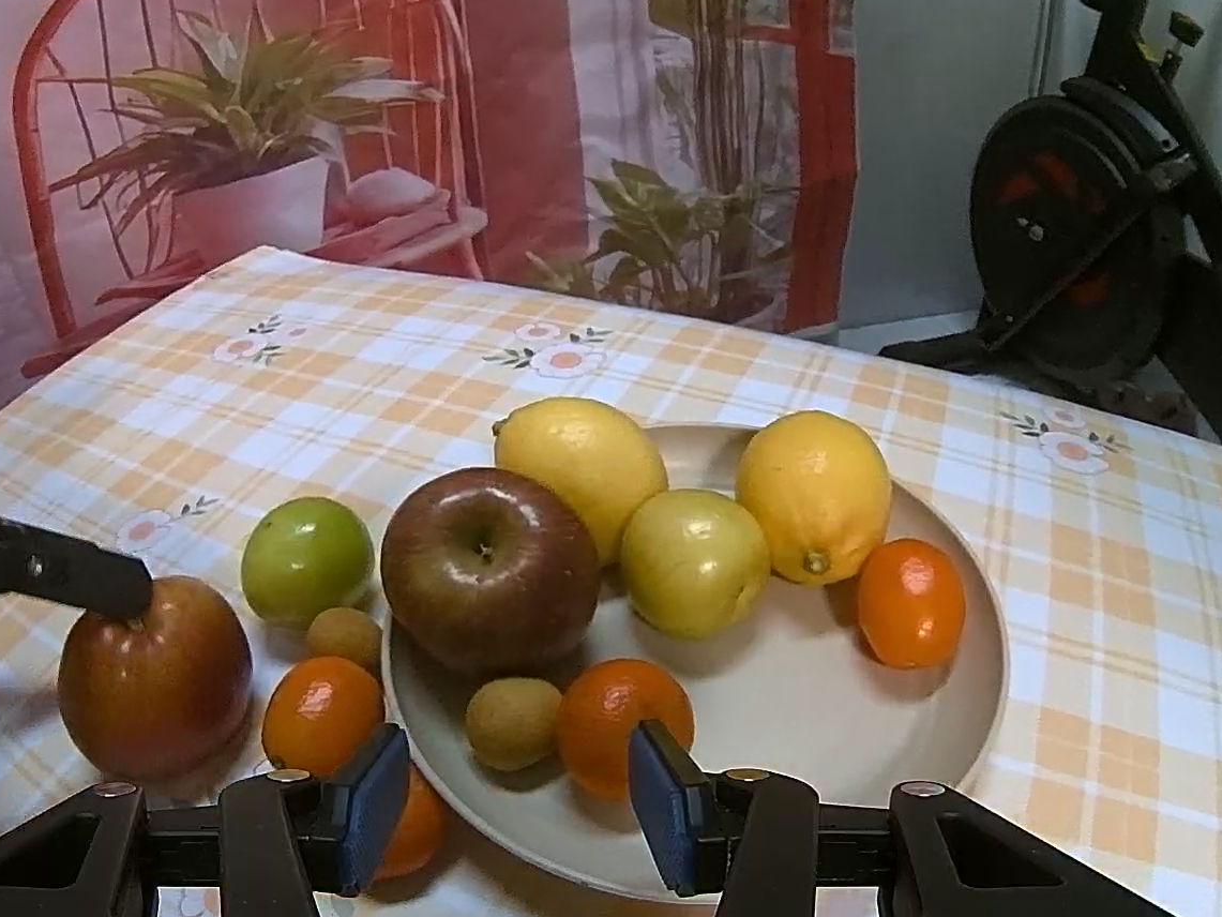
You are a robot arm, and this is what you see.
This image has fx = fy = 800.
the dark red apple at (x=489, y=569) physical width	6.0 centimetres.
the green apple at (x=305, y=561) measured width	4.9 centimetres.
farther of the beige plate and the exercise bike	The exercise bike.
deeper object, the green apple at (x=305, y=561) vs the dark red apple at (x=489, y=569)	The green apple.
